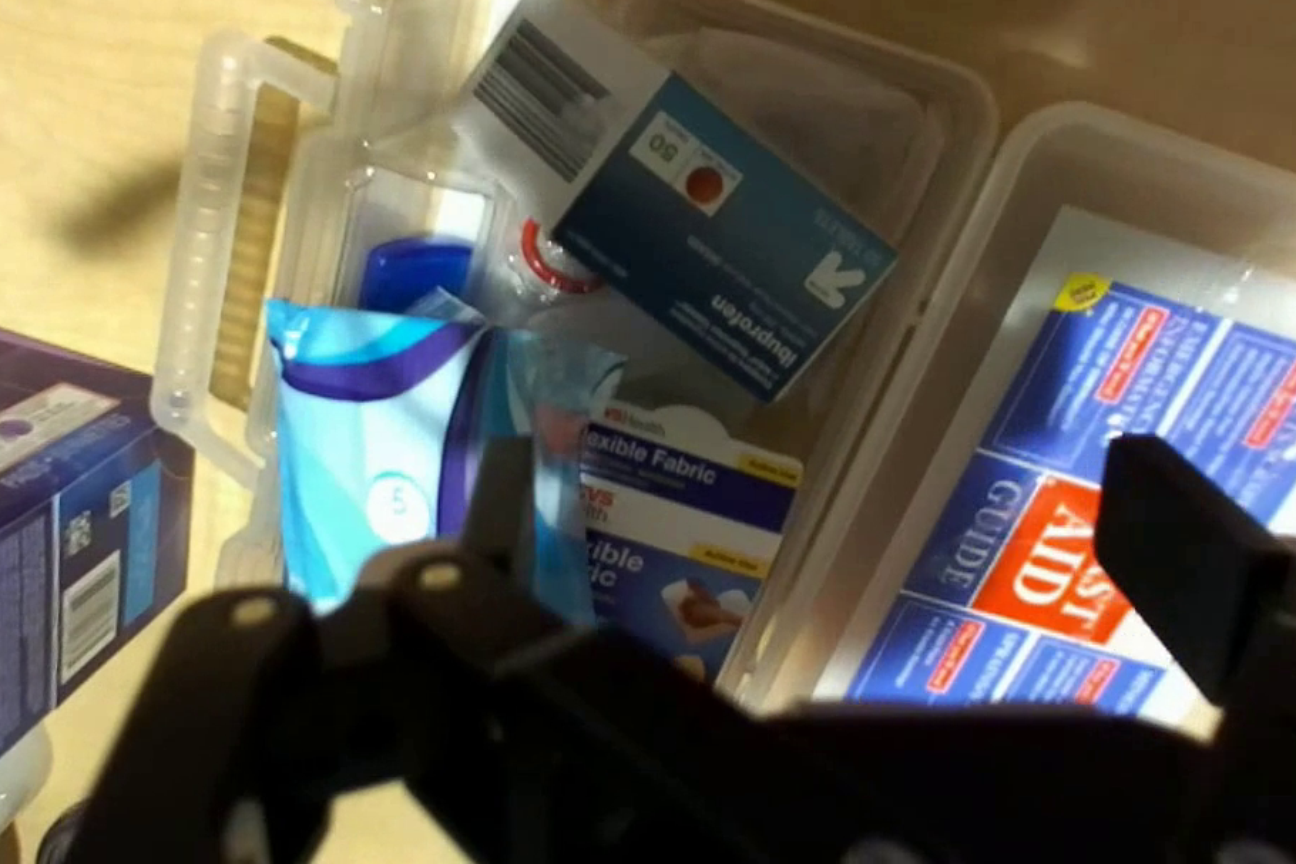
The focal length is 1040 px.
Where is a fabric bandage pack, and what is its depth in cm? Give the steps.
Pixel: (680, 537)
Edge pixels: (583, 485), (765, 577)
Size in the image = √((765 − 583)² + (577 − 485)²) = 204 px
Physical size ≈ 5.9 cm
Distance from the camera = focal length × physical size ÷ size in the image = 1040 × 5.9 ÷ 204 = 30.1 cm
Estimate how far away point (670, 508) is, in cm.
29.4
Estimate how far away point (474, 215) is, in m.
0.327
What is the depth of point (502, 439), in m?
0.152
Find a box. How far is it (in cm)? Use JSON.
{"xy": [964, 96], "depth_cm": 25.2}
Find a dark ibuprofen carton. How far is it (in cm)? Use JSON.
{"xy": [729, 231], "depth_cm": 26.1}
